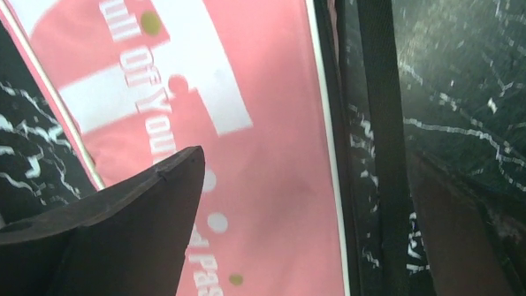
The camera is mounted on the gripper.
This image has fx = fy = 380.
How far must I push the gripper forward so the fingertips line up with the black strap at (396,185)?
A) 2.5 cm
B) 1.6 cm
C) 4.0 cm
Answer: C) 4.0 cm
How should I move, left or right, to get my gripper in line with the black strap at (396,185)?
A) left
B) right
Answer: B) right
